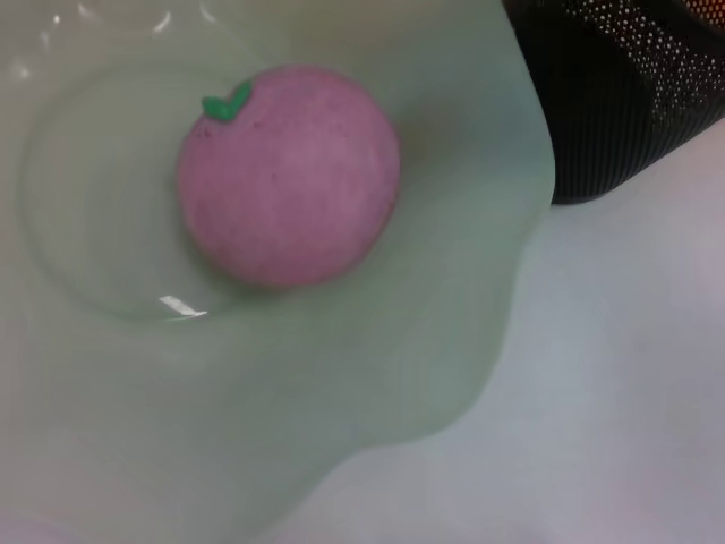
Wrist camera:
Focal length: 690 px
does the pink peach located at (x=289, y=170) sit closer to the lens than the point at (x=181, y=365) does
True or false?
true
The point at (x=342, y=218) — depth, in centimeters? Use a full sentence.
The point at (x=342, y=218) sits 18.9 cm from the camera.
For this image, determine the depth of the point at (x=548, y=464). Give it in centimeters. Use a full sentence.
From the lens, the point at (x=548, y=464) is about 23.5 cm away.
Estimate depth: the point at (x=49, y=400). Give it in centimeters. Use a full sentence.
In this image, the depth of the point at (x=49, y=400) is roughly 19.5 cm.
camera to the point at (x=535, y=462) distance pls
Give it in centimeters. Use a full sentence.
The range from the camera to the point at (x=535, y=462) is 23.4 cm.
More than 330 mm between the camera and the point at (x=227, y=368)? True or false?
false
